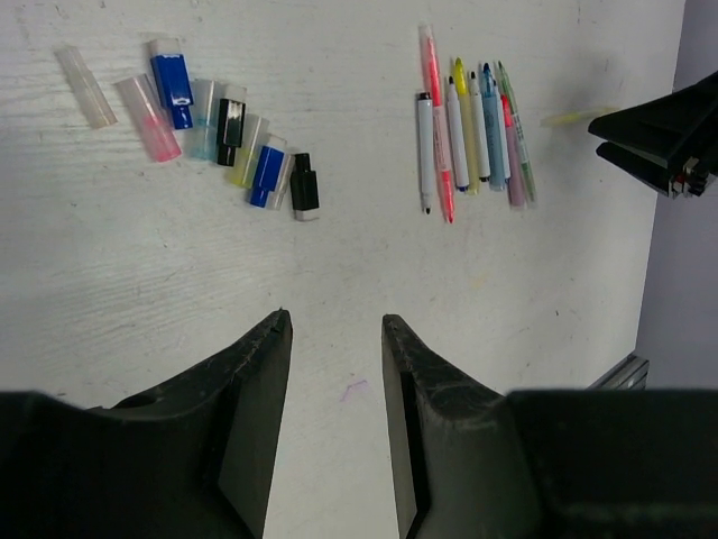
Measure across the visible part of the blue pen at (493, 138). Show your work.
Real size ≈ 10.5 cm
Opposite edges: (487, 63), (498, 190)
Size in the image = √((498 - 487)² + (190 - 63)²) = 127 px
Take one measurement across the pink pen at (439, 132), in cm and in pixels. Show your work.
Real size ≈ 14.5 cm
Opposite edges: (424, 24), (452, 221)
Size in the image = √((452 - 424)² + (221 - 24)²) = 199 px
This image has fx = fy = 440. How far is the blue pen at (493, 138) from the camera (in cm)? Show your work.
Distance = focal length × real size / size in the image = 440 × 10.5 / 127 = 36.4 cm
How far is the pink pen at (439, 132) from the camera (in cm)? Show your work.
Distance = focal length × real size / size in the image = 440 × 14.5 / 199 = 32.1 cm
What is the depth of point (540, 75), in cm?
40.3
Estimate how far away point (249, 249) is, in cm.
26.0
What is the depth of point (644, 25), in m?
0.509
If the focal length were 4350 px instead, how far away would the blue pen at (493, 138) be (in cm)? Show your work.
Distance = focal length × real size / size in the image = 4350 × 10.5 / 127 = 359.6 cm
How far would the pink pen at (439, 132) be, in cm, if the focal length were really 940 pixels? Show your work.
Distance = focal length × real size / size in the image = 940 × 14.5 / 199 = 68.5 cm
